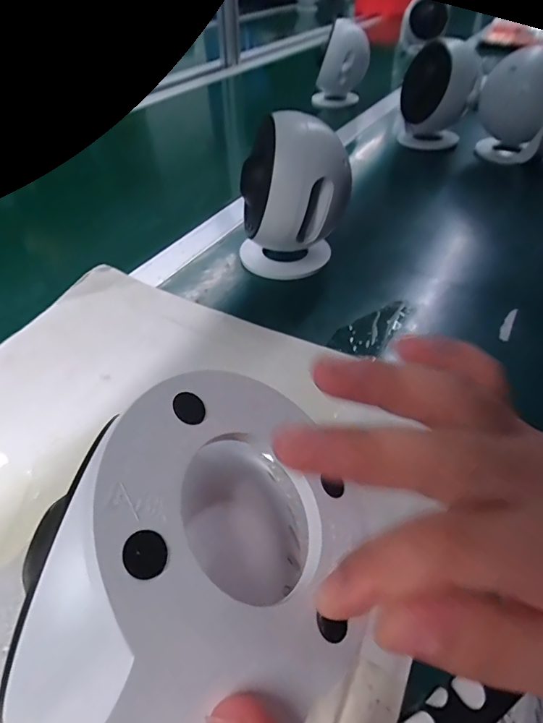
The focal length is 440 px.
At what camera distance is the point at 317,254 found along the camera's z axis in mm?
449

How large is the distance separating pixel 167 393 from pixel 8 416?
0.234 m

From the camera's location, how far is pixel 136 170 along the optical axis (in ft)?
4.264

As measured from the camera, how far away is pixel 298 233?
1.258 feet

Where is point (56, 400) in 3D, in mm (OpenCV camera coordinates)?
(-155, 28, 316)

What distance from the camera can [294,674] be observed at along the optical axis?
0.111 m

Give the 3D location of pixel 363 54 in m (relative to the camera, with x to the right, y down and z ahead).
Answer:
(0.160, -0.532, 0.759)

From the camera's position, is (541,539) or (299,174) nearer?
(541,539)

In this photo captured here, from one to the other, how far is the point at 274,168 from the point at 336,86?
23.10 inches

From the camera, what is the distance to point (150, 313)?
1.236 feet

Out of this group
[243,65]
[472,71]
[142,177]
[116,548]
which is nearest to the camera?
[116,548]

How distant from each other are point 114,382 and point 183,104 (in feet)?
3.571

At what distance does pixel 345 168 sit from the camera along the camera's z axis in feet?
1.230

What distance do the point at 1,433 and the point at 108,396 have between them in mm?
72

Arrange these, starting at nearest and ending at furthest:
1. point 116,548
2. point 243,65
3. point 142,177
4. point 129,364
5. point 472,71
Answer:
point 116,548
point 129,364
point 472,71
point 243,65
point 142,177

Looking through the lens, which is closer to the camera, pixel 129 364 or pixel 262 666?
pixel 262 666

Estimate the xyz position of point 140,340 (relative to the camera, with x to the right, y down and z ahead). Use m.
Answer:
(-0.105, -0.017, 0.353)

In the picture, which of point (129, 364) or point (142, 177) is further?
point (142, 177)

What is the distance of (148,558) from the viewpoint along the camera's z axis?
10.1 cm

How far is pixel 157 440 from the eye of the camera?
119mm

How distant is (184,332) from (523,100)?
52.6 cm

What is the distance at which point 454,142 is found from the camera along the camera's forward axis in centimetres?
67.2

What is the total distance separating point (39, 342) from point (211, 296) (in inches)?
5.87
